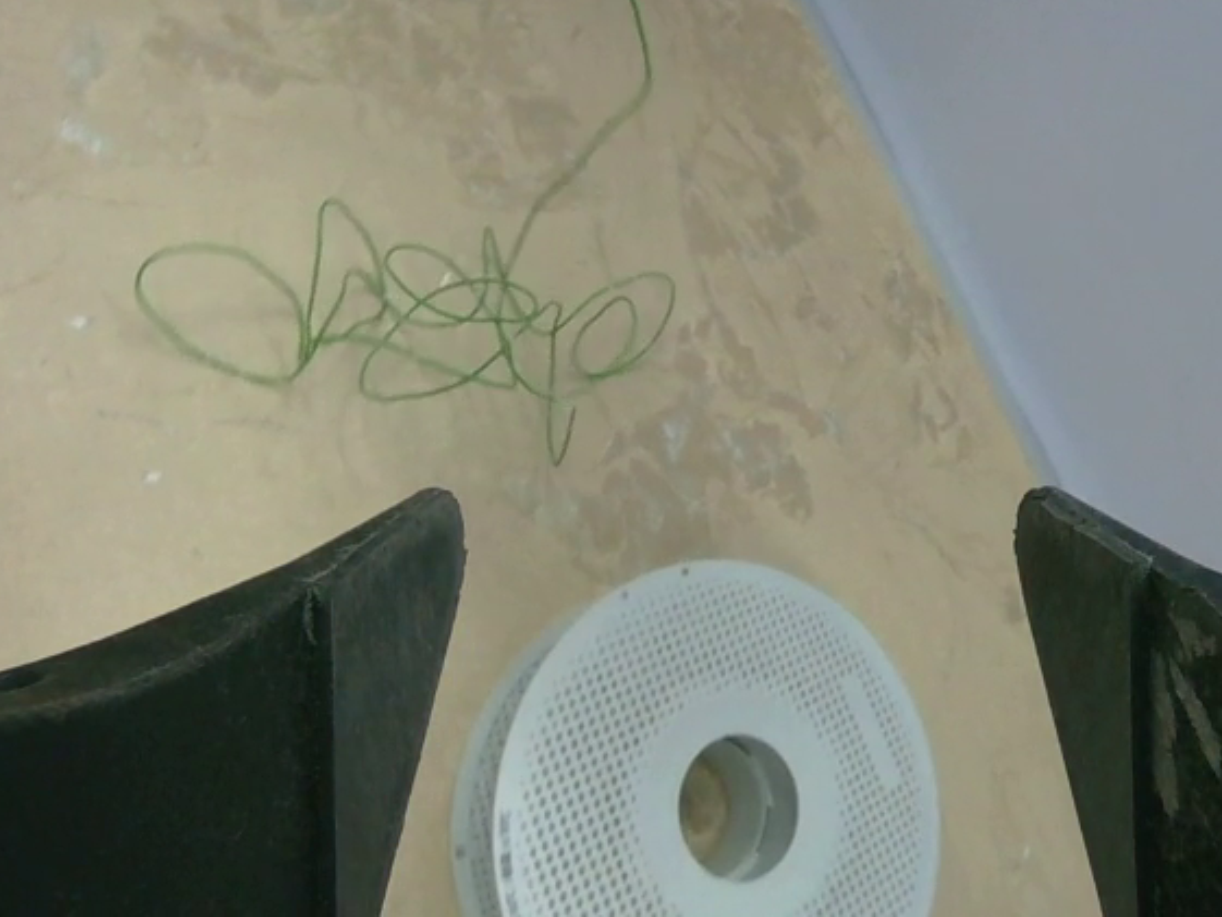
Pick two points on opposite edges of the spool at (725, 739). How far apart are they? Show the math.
Physical span ≈ 20.0 cm
Opposite edges: (471, 739), (926, 739)
Span in pixels = 926 − 471 = 455 px
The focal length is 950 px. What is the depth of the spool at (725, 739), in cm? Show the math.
Depth = focal length × physical span ÷ span in pixels = 950 × 20.0 ÷ 455 = 41.8 cm
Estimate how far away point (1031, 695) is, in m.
0.559
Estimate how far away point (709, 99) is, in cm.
60.2
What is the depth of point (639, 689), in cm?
37.3
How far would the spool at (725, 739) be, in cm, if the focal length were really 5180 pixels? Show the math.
Depth = focal length × physical span ÷ span in pixels = 5180 × 20.0 ÷ 455 = 227.7 cm
